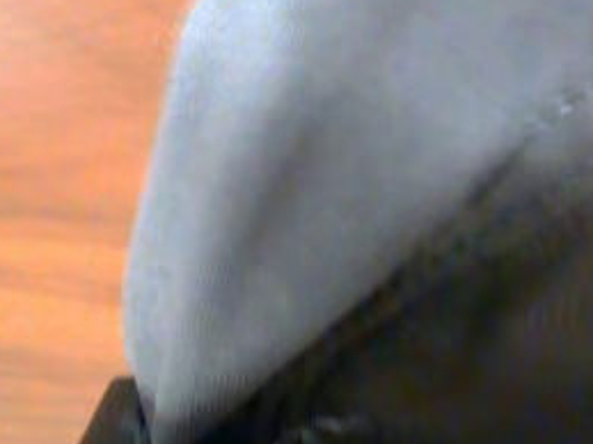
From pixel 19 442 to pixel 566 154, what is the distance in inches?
5.57

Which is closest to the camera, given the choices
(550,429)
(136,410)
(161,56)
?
(136,410)

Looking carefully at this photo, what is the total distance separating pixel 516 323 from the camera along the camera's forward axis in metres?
0.138

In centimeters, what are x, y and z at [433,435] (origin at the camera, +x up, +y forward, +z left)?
(-3.8, 14.3, -2.3)

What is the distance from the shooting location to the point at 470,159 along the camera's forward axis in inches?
5.61

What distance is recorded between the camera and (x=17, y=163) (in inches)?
7.57

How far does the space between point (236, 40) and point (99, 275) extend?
0.066 meters

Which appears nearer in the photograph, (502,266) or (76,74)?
(502,266)

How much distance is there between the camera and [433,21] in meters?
0.146

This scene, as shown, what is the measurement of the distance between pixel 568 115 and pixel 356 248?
0.044m

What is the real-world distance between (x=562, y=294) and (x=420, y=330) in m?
0.024

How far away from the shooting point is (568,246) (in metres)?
0.136

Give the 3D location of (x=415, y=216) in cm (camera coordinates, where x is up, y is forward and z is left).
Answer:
(0.1, 14.5, -2.1)

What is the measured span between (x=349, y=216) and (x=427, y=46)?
0.035m

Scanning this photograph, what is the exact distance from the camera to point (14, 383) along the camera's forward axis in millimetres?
186

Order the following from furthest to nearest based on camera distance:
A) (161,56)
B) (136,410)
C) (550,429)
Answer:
(161,56) > (550,429) > (136,410)

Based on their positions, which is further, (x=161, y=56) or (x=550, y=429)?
(x=161, y=56)

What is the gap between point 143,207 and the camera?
0.169 metres

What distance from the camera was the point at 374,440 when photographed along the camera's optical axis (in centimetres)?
14.6

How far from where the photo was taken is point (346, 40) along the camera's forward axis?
15.0cm

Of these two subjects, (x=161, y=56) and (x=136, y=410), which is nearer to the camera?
(x=136, y=410)

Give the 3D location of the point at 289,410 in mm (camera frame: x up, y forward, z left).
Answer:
(-37, 150, 2)

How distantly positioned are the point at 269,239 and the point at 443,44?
0.163ft
